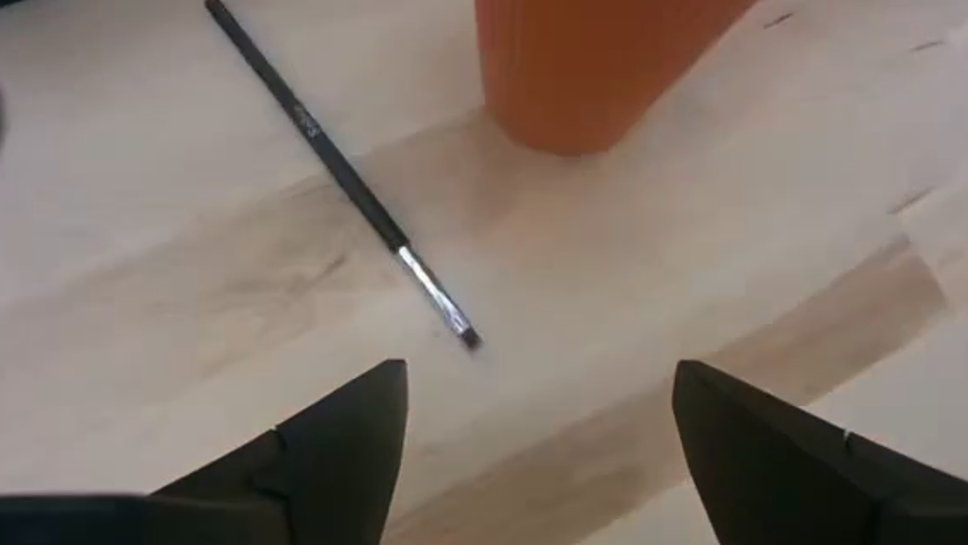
horizontal and vertical end effector correction for the orange cup: 0.9 centimetres right, 6.4 centimetres up.
the orange cup depth along approach from the gripper tips: 2.5 centimetres.
